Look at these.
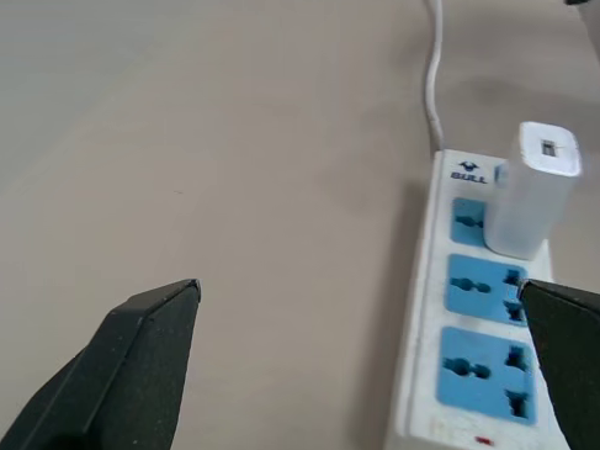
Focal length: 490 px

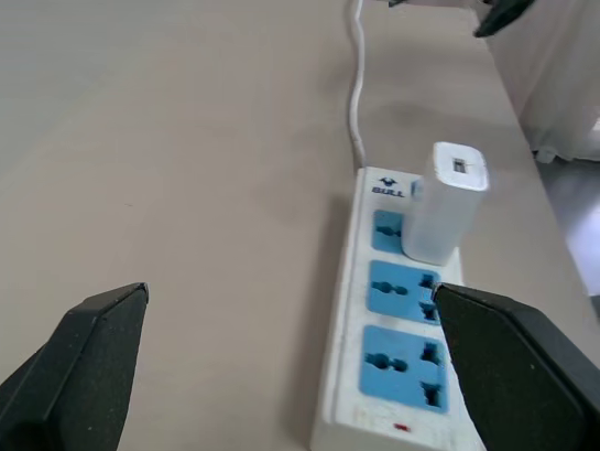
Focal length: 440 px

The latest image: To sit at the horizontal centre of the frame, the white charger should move left.
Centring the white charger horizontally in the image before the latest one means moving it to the left.
